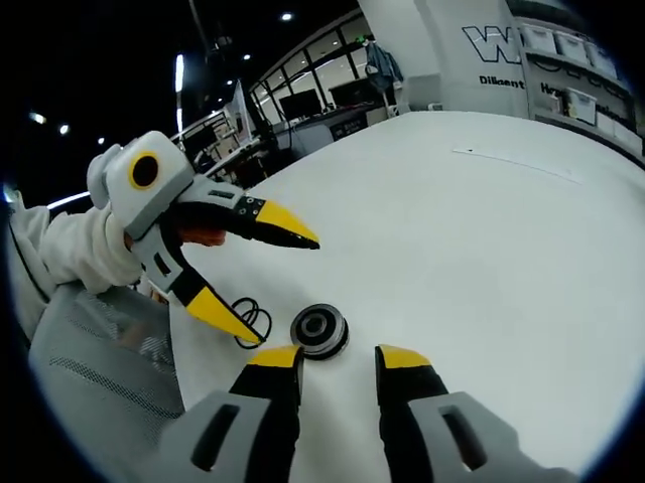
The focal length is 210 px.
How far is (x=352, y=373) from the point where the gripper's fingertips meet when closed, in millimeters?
25

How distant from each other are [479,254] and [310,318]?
0.509 ft

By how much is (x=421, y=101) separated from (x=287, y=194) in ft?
7.07

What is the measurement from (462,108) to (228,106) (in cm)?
493.9

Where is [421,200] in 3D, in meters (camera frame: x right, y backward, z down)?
(0.113, -0.252, -0.060)

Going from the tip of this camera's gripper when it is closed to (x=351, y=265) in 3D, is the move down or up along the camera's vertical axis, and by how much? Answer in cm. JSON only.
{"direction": "up", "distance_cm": 4.5}

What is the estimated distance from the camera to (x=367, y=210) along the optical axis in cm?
27.4

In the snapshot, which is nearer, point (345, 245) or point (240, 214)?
point (240, 214)

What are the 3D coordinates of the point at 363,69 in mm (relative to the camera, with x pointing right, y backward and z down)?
(479, -2504, -2832)

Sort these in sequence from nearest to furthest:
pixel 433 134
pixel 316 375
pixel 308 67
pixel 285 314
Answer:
pixel 316 375 → pixel 285 314 → pixel 433 134 → pixel 308 67

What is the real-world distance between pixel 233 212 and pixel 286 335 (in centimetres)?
10.7

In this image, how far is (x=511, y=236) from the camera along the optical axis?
0.517ft

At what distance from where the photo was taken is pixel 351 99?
2.23 metres

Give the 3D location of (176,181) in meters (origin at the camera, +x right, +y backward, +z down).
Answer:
(-0.119, -0.125, -0.050)

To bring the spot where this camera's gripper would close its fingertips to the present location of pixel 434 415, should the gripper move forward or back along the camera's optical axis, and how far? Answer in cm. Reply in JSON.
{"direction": "back", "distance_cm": 8.4}

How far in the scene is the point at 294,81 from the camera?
3.46m

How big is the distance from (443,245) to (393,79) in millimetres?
2397

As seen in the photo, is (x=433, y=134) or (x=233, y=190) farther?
(x=433, y=134)

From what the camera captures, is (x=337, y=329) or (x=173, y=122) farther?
(x=173, y=122)

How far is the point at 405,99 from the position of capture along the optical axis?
5.995 ft

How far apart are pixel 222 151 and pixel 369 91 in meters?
2.97

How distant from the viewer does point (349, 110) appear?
189.1cm

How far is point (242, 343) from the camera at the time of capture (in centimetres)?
17.2

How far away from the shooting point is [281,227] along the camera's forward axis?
13.8 cm

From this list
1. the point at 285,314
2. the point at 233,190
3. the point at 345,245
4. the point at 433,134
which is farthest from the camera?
the point at 433,134

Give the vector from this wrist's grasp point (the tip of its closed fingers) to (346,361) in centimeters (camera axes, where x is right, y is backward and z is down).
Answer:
(0.5, -0.9, 1.8)

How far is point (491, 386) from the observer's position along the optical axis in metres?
0.08
